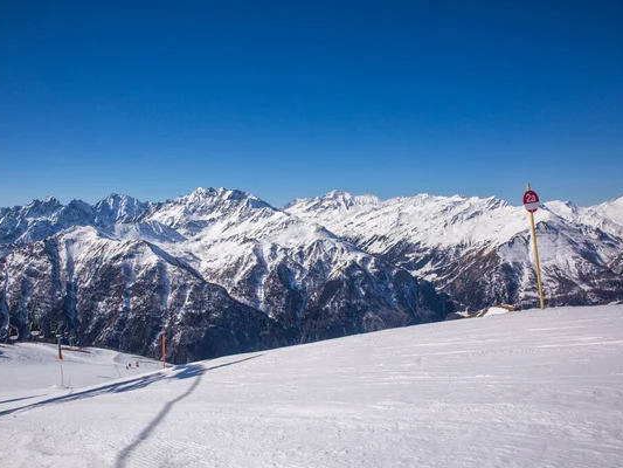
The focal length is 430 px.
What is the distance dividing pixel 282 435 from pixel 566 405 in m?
5.21

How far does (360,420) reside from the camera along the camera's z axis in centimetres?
842

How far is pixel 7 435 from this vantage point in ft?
31.4

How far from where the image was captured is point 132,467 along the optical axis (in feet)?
22.0

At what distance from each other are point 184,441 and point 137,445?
865 millimetres

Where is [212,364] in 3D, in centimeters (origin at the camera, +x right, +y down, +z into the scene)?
(-592, 777, 2542)

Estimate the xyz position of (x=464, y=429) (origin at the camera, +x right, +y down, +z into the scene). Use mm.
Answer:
(2559, 3284, 7244)

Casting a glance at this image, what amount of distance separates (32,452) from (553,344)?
562 inches

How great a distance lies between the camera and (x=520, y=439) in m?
6.56

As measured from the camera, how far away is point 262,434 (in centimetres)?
796

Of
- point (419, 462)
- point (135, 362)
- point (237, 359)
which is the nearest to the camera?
point (419, 462)

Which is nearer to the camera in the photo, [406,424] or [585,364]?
[406,424]

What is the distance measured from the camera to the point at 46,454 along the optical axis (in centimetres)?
782

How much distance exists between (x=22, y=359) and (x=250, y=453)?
50779 millimetres

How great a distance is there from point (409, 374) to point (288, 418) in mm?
4892

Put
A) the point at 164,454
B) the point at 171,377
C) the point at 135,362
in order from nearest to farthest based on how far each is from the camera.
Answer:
1. the point at 164,454
2. the point at 171,377
3. the point at 135,362

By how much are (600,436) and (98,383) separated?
2654 centimetres

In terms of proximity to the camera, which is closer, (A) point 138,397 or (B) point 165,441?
(B) point 165,441

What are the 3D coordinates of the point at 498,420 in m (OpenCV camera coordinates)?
(3.25, 3.25, 7.55)

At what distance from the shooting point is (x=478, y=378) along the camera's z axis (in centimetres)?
1089

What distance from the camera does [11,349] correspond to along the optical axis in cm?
5438

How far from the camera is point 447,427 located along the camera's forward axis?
24.5ft

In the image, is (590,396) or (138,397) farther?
(138,397)
